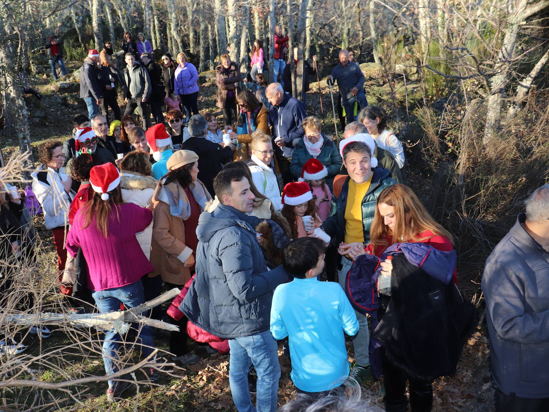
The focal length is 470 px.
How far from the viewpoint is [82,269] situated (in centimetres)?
394

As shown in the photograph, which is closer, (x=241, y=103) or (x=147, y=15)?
(x=241, y=103)

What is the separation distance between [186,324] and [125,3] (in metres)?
29.7

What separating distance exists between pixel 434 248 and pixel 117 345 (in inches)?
104

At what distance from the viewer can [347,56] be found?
33.1 ft

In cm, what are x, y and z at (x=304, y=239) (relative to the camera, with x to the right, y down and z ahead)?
(19, 22, 301)

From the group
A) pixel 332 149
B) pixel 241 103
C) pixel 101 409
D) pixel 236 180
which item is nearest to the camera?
pixel 236 180

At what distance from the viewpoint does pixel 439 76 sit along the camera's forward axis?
11.4 metres

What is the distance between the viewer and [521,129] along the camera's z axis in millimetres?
6367

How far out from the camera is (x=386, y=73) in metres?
9.78

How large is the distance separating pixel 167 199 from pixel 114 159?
9.47 ft

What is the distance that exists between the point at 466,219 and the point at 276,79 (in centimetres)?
969

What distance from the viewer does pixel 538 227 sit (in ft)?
8.82

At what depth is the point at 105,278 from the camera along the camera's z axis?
12.2ft

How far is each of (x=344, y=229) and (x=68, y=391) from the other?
3.04m

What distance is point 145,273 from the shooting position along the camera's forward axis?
389 cm

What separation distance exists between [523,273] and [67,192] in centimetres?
449

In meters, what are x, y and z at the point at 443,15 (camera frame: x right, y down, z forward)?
(3.74, -4.23, 10.56)

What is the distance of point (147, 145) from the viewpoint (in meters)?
6.03

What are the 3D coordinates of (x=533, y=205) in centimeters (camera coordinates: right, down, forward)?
(146, 0, 270)

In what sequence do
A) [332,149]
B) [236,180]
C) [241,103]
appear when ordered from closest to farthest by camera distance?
1. [236,180]
2. [332,149]
3. [241,103]

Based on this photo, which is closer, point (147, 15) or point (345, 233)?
point (345, 233)

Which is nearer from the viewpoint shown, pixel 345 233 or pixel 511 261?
pixel 511 261
